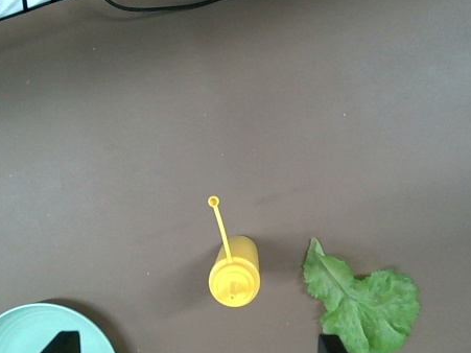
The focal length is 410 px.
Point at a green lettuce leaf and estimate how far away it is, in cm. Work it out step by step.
Location: (371, 313)
Edges: (307, 285), (410, 327)
Size in pixels = √((410 − 307)² + (327 − 285)²) = 111 px
Real size ≈ 13.8 cm
Distance = focal length × real size / size in pixels = 410 × 13.8 / 111 = 51.0 cm
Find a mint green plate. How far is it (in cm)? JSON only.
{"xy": [19, 334], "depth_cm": 52.5}
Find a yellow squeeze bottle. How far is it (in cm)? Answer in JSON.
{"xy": [234, 273], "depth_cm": 36.1}
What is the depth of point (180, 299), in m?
0.519
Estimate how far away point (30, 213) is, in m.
0.525
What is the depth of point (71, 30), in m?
0.511
